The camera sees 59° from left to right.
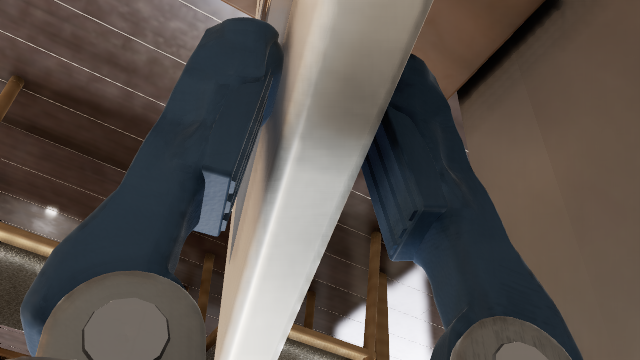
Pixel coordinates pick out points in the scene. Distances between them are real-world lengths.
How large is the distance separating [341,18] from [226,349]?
10.1cm

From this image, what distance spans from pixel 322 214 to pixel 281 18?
0.05m

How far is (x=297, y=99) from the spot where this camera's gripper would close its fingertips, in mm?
33

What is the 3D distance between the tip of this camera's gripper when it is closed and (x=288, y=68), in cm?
2.1

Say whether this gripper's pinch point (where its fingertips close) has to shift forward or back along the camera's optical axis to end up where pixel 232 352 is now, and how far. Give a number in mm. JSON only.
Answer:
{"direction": "forward", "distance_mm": 27}

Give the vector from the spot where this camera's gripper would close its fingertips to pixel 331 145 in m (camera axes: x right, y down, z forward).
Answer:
(0.003, 0.015, -0.026)

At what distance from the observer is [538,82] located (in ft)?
1.25

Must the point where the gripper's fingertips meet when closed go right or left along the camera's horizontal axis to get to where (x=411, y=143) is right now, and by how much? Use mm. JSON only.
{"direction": "right", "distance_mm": 17}

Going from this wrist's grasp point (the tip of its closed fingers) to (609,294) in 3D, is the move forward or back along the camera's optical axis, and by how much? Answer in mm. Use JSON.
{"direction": "forward", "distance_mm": 146}

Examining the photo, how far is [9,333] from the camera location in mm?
2409

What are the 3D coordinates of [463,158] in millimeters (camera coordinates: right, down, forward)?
(27, -4, 105)

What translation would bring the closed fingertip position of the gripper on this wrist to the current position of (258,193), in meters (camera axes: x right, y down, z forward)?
(-0.012, 0.024, -0.003)

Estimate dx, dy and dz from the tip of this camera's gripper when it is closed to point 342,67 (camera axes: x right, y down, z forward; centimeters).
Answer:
(0.4, 0.5, -3.7)

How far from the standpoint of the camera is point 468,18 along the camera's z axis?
403 mm

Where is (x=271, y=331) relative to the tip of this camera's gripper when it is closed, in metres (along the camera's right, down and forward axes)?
(-0.011, 0.059, 0.019)

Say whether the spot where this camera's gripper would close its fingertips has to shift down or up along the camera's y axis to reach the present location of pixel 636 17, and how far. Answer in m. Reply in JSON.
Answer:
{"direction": "up", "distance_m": 0.071}

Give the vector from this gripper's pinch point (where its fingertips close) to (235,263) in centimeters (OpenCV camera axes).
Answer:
(-2.1, 4.4, 3.1)

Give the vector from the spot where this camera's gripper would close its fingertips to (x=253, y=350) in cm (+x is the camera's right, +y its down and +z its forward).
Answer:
(-1.6, 6.6, 2.7)

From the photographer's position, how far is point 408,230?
9.7 cm
